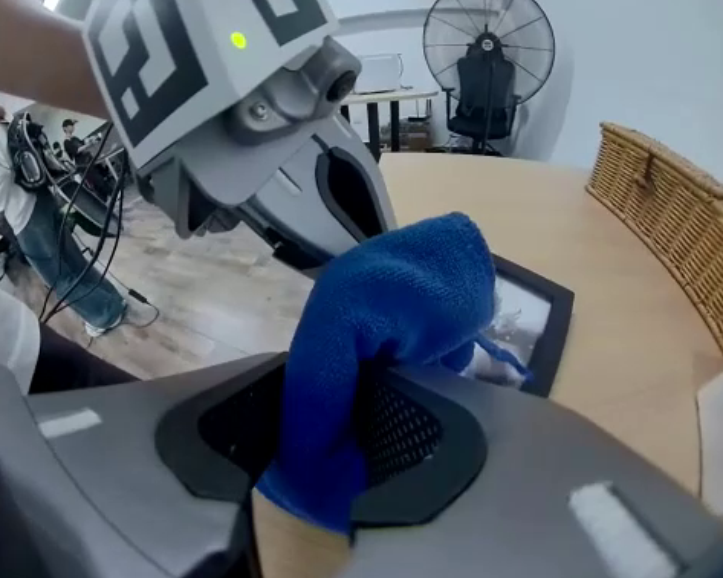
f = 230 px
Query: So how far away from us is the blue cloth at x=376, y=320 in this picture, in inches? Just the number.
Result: 3.5
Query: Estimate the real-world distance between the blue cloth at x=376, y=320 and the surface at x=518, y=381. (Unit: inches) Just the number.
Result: 4.4
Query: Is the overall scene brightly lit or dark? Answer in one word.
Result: Bright
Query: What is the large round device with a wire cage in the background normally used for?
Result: Blowing air to cool a room
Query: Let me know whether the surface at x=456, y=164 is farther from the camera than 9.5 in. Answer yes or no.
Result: Yes
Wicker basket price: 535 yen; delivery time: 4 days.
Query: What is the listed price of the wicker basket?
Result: 535 yen
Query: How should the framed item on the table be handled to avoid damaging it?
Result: Hold it gently by the frame edges
